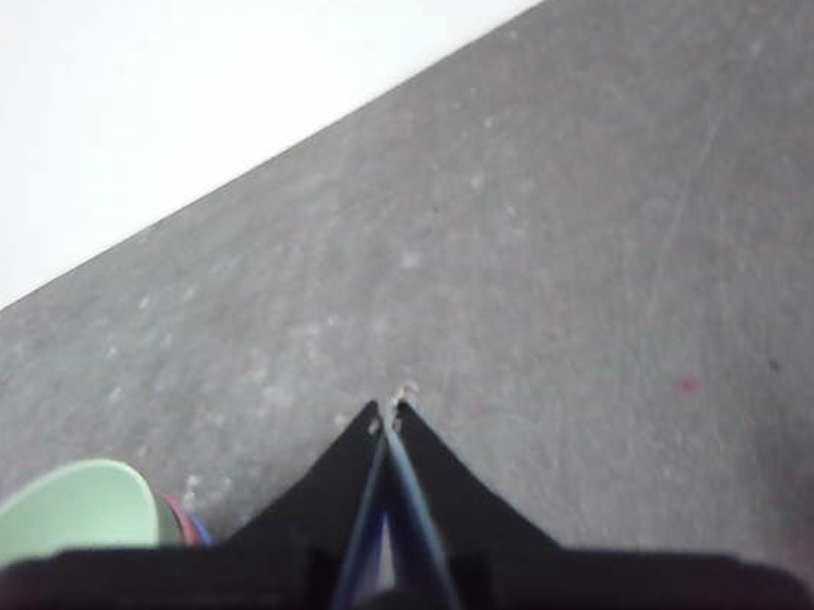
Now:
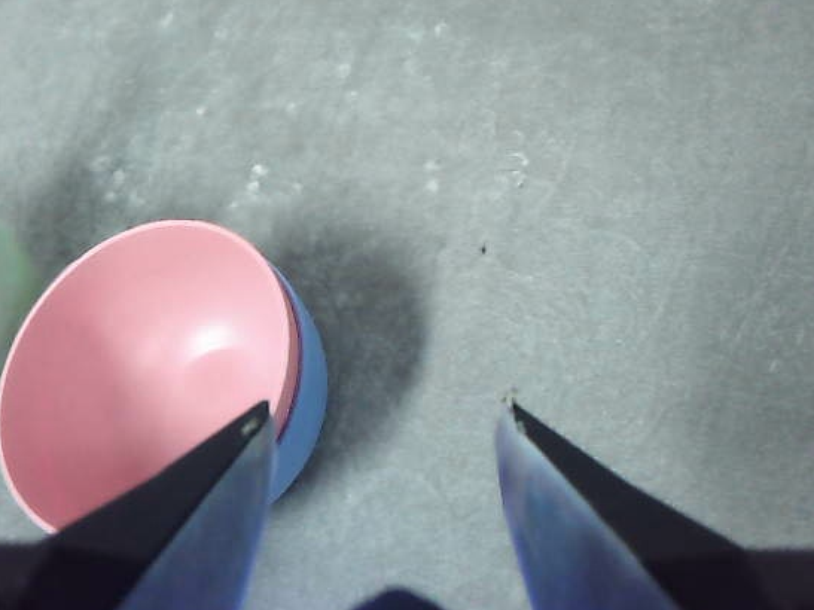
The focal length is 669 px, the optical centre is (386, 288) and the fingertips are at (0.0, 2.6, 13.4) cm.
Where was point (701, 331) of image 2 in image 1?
[595, 466]
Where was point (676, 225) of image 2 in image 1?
[545, 389]
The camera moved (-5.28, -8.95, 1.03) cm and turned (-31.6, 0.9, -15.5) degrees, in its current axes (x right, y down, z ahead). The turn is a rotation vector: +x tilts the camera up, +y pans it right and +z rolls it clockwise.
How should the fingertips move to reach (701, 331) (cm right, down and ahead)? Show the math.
Match in image 1: (595, 466)
Lens distortion: small
Corrected for the turn = (595, 466) rotated by (31.6, -0.9, 15.5) degrees = (577, 141)
Shift in y = 141 - 331 = -190 px
Pixels from centre = 141 - 288 = -147 px
Depth = (focal length * move down - pixels from centre * move ahead) / shift = (669 * (-8.95) - (-147) * 1.03) / (-190) = (-5987.55 - (-151.41)) / (-190) = -5836.14 / (-190) = 30.7 cm
Right of the camera ~ 14.3 cm
Down from the camera ~ 2.0 cm
Offset = (right, down, depth) - fingertips = (14.3, 2.0, 30.7) - (0.0, 2.6, 13.4) = (14.3, -0.6, 17.3) cm
Is that point where the fingertips would close? no
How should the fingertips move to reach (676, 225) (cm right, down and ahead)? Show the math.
Match in image 1: (545, 389)
Lens distortion: small
Corrected for the turn = (545, 389) rotated by (31.6, -0.9, 15.5) degrees = (560, 51)
Shift in y = 51 - 225 = -174 px
Pixels from centre = 51 - 288 = -237 px
Depth = (focal length * move down - pixels from centre * move ahead) / shift = (669 * (-8.95) - (-237) * 1.03) / (-174) = (-5987.55 - (-244.11)) / (-174) = -5743.44 / (-174) = 33.0 cm
Right of the camera = (x - centre x) * depth / focal length = (676 - 386) * 33.0 / 669 = 14.3 cm
Down from the camera = (y - centre y) * depth / focal length = (225 - 288) * 33.0 / 669 = -3.1 cm
Offset = (right, down, depth) - fingertips = (14.3, -3.1, 33.0) - (0.0, 2.6, 13.4) = (14.3, -5.7, 19.6) cm
Is that point where the fingertips would close? no
